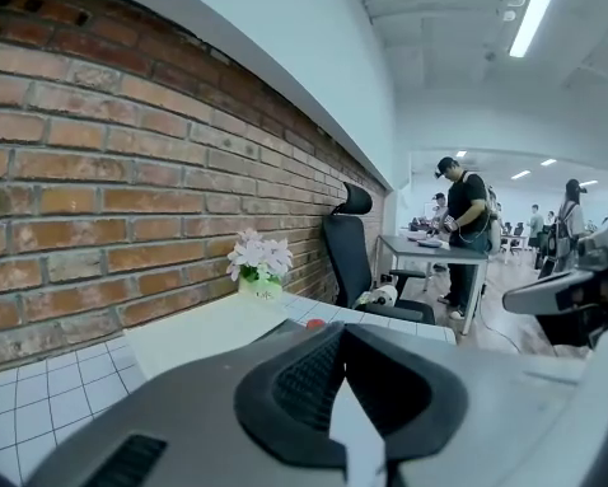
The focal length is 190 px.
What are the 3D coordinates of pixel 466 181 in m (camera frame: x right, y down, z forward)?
(1.688, -0.650, 1.521)

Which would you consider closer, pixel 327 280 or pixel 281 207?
pixel 281 207

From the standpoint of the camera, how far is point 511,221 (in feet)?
10.20

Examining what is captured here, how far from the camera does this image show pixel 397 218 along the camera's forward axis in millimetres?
2601

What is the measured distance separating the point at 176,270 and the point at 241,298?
18.8 cm

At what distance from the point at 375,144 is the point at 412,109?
68.19 inches

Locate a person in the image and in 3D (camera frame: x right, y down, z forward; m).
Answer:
(463, 215), at (1.622, -0.272, 1.544)

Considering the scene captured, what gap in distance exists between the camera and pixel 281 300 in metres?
0.56

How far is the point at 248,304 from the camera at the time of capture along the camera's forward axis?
38.5 centimetres

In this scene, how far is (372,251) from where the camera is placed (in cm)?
222.9

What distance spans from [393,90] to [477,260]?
2549mm

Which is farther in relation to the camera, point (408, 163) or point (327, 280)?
point (408, 163)

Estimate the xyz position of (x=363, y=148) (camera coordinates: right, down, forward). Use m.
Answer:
(0.369, -0.620, 1.111)

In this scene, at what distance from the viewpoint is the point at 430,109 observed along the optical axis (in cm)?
205.6

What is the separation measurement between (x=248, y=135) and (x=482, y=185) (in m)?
2.21

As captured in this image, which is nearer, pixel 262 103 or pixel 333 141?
pixel 262 103

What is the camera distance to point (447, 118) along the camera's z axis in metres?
1.96

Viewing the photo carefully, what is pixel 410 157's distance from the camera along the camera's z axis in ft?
7.69
